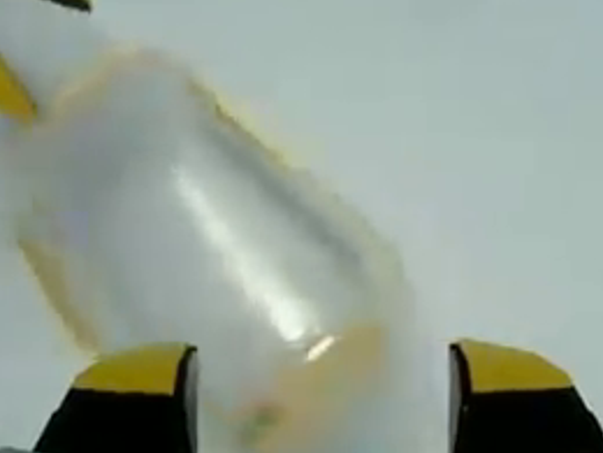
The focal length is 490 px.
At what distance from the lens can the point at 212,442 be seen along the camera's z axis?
0.224 metres

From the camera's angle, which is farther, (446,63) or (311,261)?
(446,63)

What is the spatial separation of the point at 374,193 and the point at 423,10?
13.6cm

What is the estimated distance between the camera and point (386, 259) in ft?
0.793

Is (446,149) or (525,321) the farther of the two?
(446,149)

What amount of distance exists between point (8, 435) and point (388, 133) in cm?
28.8

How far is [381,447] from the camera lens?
0.691 feet

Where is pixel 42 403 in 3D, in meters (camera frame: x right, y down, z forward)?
(-0.145, 0.109, 0.242)

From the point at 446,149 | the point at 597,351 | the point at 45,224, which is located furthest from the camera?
the point at 45,224

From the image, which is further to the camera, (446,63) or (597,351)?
(446,63)

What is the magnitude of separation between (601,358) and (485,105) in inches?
6.09

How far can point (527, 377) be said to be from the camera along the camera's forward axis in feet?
0.297

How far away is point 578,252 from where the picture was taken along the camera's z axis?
223 millimetres

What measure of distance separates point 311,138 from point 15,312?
21.1 centimetres

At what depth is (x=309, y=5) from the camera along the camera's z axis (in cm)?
30.9

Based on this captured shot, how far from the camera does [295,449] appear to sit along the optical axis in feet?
0.713

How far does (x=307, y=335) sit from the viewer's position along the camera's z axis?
23.5 centimetres

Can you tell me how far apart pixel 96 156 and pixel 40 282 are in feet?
0.289

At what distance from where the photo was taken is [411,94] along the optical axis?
0.889 feet

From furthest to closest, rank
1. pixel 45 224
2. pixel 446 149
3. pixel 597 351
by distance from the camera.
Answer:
1. pixel 45 224
2. pixel 446 149
3. pixel 597 351

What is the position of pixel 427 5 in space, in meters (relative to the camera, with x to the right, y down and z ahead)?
(0.084, -0.143, 0.293)

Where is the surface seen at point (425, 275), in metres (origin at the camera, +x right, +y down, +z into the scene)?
(0.060, 0.025, 0.235)

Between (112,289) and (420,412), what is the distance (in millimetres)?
172
